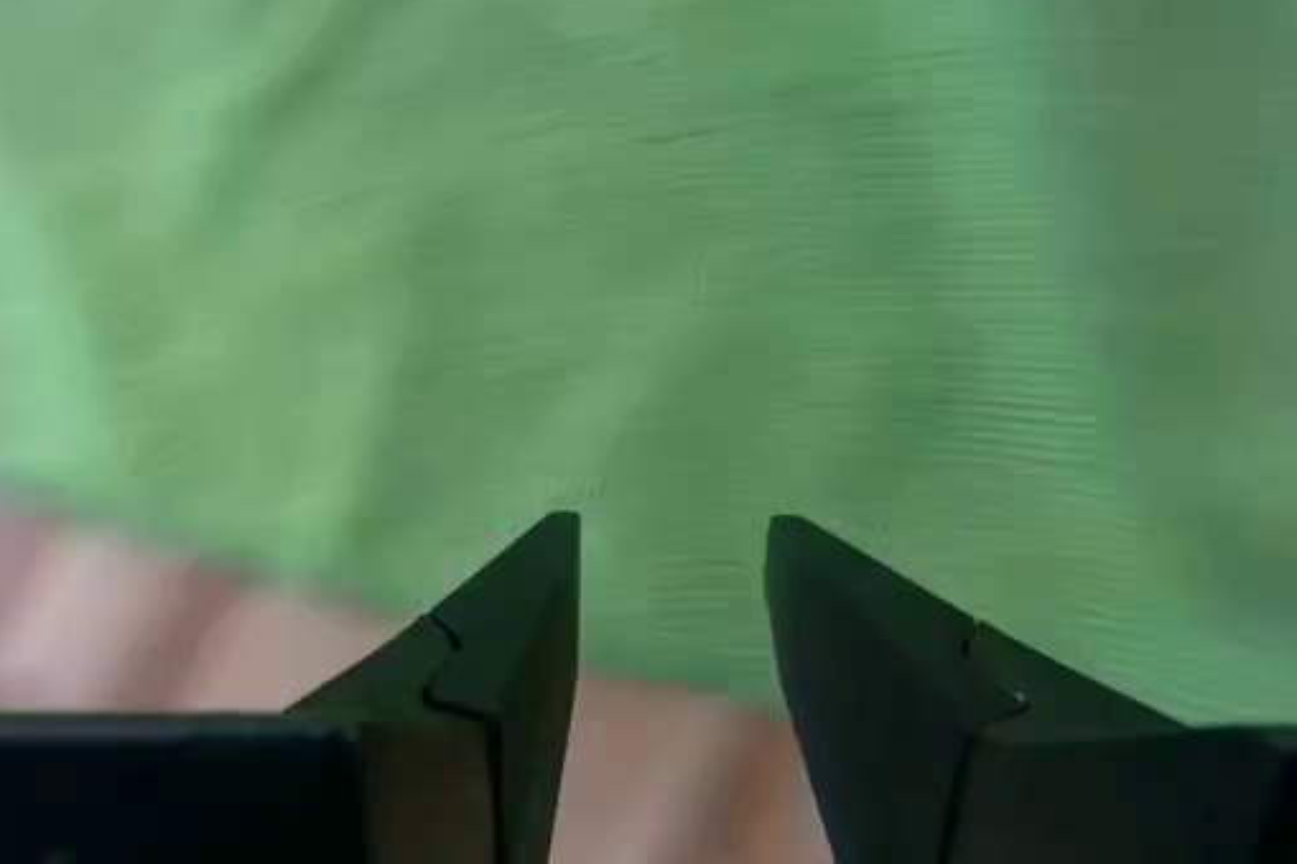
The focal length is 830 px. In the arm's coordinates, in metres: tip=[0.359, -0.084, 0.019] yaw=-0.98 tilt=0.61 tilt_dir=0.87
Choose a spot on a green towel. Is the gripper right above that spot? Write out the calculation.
Green towel: pixel (337, 253)
Spot straight below the gripper: (710, 569)
Offset right in the picture: about -0.075 m
Offset up in the picture: about 0.065 m
Picture right, in the arm's axes = (cos(yaw), sin(yaw)) = (cos(-0.98), sin(-0.98)) = (0.557, -0.830)
Picture up, in the arm's axes = (-sin(yaw), cos(yaw)) = (0.830, 0.557)
Move = offset right * picture right + offset up * picture up = -0.075 * (0.557, -0.830) + 0.065 * (0.830, 0.557) = (0.012, 0.098) m
New position = tip + move = (0.359, -0.084) + (0.012, 0.098) = (0.371, 0.014) m
Length of the move = sqrt(0.012^2 + 0.098^2) = 0.099 m
Lined up (within 0.02 m)? 0.099 >= 0.02, so no
